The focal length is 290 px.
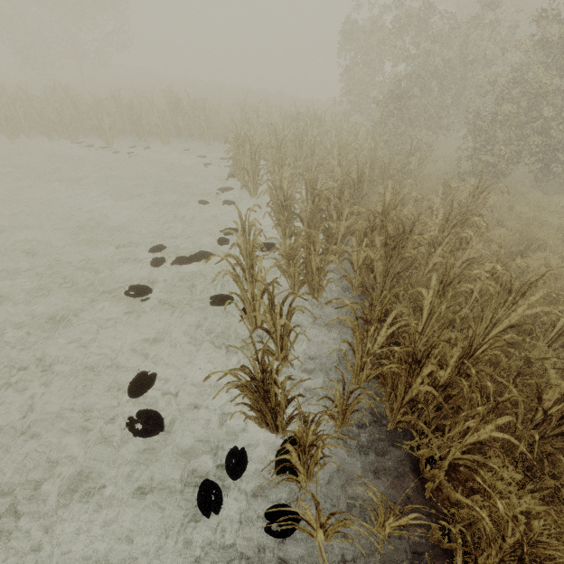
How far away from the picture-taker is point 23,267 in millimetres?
6733

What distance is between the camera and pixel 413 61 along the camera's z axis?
11940mm

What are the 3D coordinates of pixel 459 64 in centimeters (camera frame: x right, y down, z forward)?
(638, -781, 1052)

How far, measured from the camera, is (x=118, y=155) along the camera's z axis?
1277 cm

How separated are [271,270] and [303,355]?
254 cm

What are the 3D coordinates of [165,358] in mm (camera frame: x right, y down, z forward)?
(-2018, 1329, 4993)

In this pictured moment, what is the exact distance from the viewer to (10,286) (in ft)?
20.5

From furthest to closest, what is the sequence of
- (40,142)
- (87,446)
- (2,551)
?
(40,142), (87,446), (2,551)

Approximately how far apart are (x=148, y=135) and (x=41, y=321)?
1174 centimetres

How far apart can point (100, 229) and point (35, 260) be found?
1.76 metres

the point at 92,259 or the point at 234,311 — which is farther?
the point at 92,259

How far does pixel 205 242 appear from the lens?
7829mm

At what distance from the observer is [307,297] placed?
6067 millimetres

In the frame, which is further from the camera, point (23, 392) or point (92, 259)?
point (92, 259)

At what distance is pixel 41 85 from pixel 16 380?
2984 cm

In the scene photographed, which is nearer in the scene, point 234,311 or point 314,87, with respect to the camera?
point 234,311

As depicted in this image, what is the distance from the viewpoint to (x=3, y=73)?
28429 mm

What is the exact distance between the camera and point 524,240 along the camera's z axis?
7.34 meters

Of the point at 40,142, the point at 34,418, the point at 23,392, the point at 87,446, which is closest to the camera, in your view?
the point at 87,446

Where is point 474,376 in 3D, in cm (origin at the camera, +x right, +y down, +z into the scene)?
(193, 95, 290)

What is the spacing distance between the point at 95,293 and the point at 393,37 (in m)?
13.7
